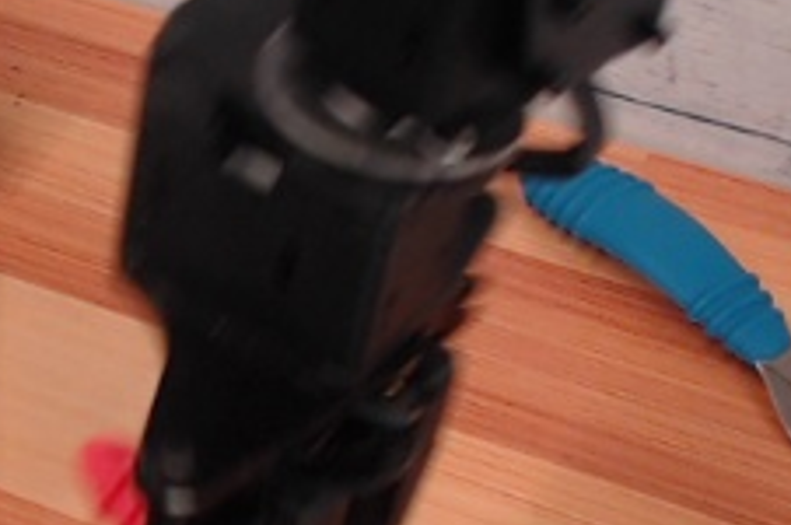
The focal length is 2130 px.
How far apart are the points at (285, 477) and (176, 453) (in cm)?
2.7
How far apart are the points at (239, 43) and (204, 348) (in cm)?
4.7
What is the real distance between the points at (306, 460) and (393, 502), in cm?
4.4
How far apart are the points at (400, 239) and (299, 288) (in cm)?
2.0
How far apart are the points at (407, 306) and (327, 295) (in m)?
0.017
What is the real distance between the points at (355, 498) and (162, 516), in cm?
7.3
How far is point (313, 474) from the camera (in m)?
0.335
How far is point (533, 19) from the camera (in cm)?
28.7
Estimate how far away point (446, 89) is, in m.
0.296
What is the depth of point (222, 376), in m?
0.327
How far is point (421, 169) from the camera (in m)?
0.301
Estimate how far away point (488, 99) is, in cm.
30.7
